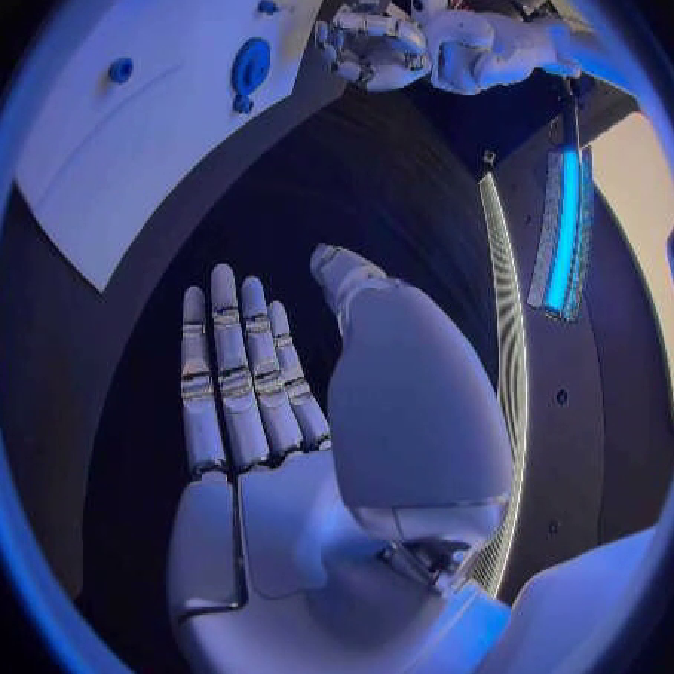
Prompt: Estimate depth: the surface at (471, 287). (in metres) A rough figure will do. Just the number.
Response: 1.3

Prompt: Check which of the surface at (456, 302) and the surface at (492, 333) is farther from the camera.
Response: surface at (492, 333)

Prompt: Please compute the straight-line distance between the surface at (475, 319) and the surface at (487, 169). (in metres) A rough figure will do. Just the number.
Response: 2.1

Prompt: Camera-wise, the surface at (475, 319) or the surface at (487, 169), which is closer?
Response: surface at (475, 319)

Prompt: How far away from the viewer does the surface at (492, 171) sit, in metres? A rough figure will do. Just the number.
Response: 1.9

